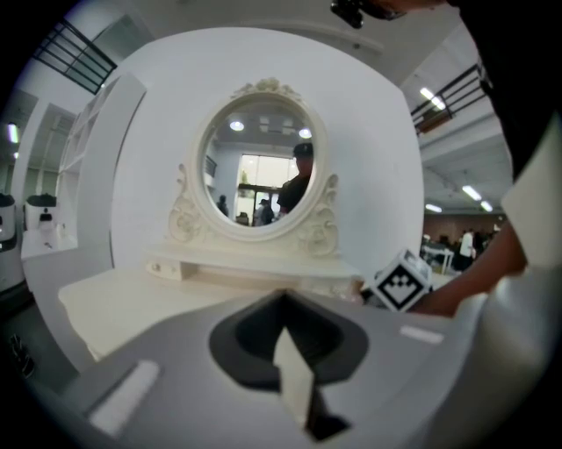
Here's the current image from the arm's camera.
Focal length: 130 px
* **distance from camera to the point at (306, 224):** 18 inches
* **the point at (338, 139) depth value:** 18 inches
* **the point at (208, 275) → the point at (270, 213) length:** 12 inches
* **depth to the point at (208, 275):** 16 inches
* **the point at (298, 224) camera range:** 18 inches
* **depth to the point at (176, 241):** 17 inches
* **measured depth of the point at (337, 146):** 18 inches
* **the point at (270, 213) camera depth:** 19 inches
